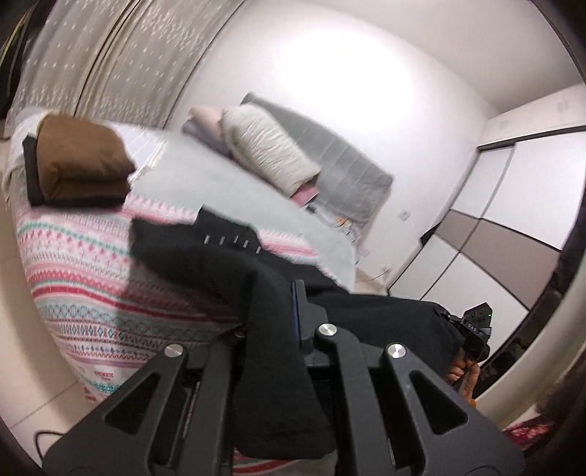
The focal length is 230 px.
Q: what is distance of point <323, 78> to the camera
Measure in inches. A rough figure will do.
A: 77 in
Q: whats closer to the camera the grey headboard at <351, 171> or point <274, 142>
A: point <274, 142>
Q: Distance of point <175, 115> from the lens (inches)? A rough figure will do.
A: 94 in
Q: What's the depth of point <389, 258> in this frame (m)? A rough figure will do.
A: 2.14 m
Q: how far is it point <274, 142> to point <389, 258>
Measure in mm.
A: 1574 mm
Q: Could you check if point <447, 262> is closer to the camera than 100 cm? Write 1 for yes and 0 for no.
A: 0
